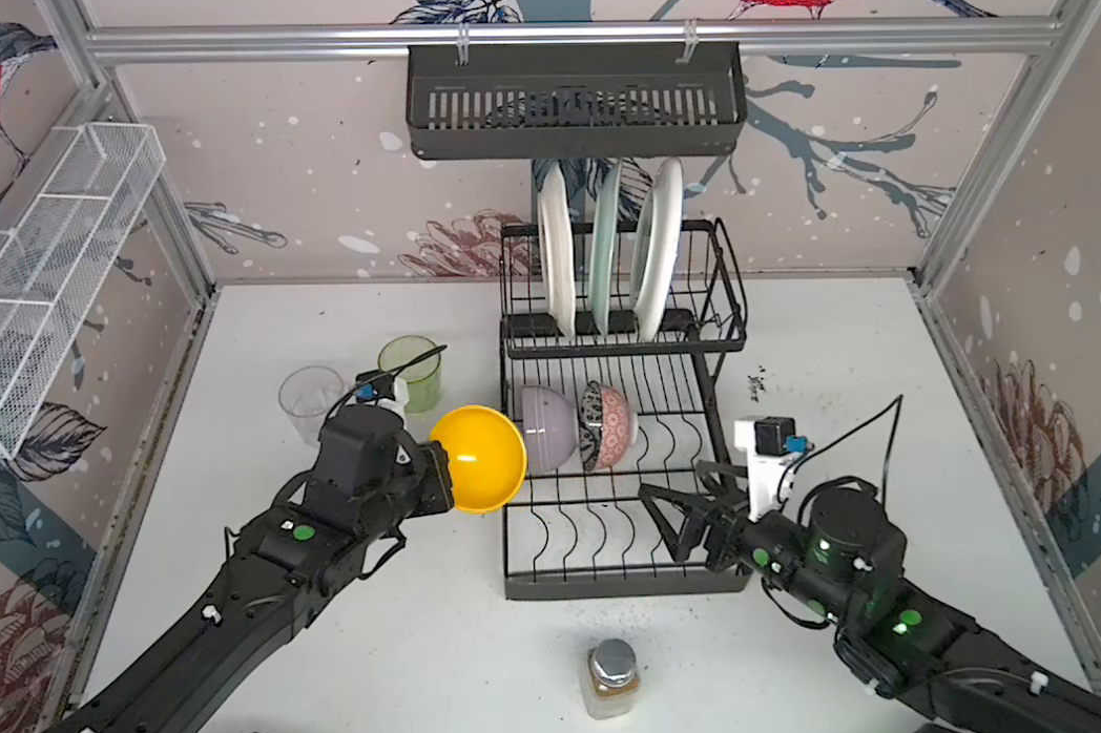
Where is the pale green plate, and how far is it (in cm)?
(605, 226), 77.7 cm
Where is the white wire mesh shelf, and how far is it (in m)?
(67, 222), 0.869 m
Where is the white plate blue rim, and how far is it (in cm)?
(658, 257), 77.0 cm
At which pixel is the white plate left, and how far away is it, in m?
(554, 229), 0.781 m
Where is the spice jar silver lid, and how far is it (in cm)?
(613, 684), 73.4 cm
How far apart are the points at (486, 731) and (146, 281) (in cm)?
79.4
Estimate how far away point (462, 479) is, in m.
0.837
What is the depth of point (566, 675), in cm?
83.8
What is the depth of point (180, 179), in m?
1.121
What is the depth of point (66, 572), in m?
0.927
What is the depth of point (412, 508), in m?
0.714
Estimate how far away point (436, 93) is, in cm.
96.5
